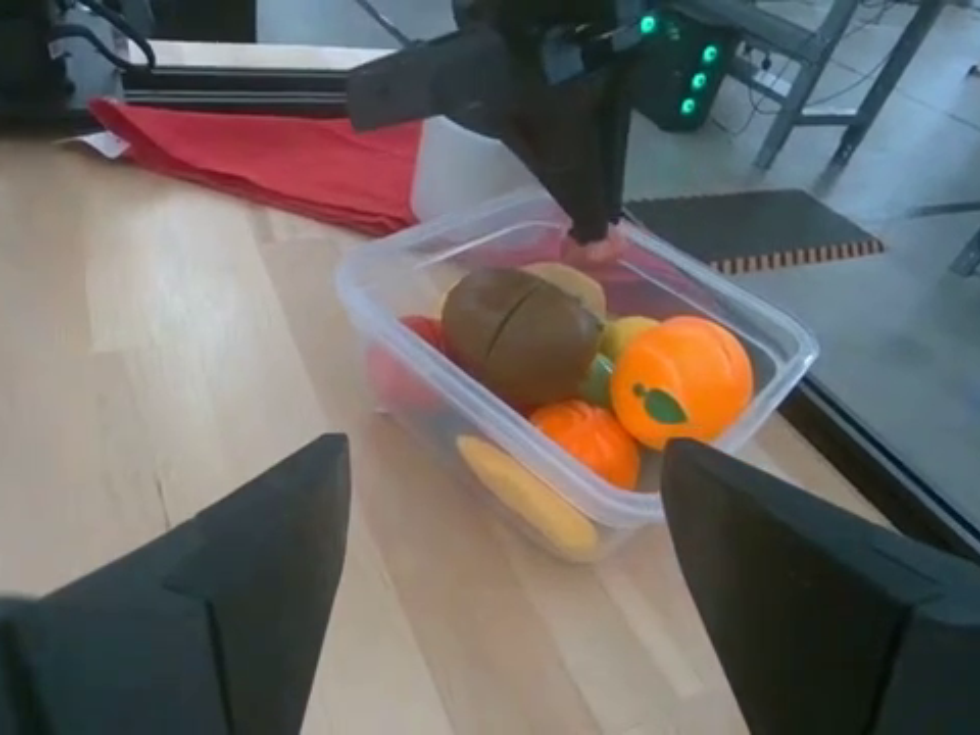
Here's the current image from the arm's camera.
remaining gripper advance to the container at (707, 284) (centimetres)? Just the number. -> 23.1
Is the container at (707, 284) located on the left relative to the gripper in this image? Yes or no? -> no
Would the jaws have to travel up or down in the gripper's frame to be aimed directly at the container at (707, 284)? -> down
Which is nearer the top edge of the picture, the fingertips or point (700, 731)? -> the fingertips
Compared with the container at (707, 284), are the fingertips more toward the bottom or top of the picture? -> bottom
